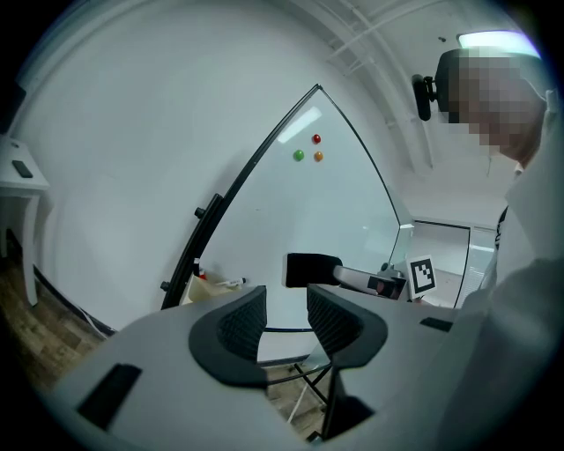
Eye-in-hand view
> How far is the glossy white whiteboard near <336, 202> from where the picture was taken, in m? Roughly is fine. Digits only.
0.46
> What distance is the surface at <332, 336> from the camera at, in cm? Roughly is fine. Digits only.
7
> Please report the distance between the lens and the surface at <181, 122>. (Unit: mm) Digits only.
216
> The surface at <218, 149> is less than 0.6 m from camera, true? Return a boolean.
true
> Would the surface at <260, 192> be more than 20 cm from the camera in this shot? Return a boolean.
true
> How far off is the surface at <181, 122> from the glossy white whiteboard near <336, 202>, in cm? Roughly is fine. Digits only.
51
